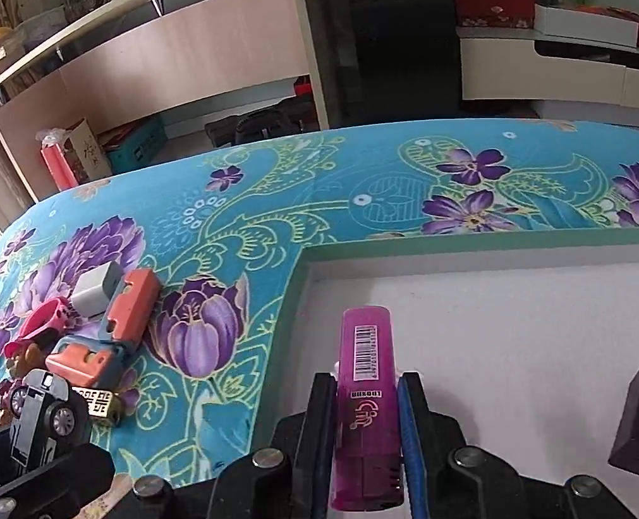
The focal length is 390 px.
[request] how far behind pixel column 485, row 338, depth-wise, is pixel column 535, row 14? Give it in metres. Tell me briefly.
[reply] by 0.858 m
[request] Who's closer to the camera, pixel column 568, row 194 or pixel column 146, row 92? Answer in a sentence.
[reply] I'd say pixel column 568, row 194.
[request] What is the distance between the camera and pixel column 426, row 327? Give it in metres. Tell me briefly.
[reply] Around 0.221 m.
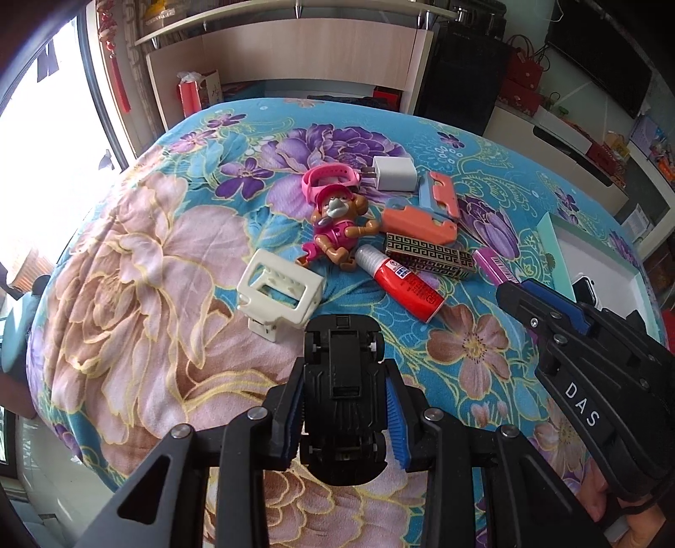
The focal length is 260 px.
[request] how far behind pixel column 362, row 349, depth-wise, is pixel column 449, row 334? Give it in metres. Tell me briefly.
[reply] by 0.075 m
[request] Who's closer to the camera, pixel column 293, row 184 or pixel column 289, row 409? Answer in a sentence.
[reply] I'd say pixel column 289, row 409.
[request] What is the distance between the camera and pixel column 258, row 200? Give it in metres. Tell me briefly.
[reply] Around 0.237 m.
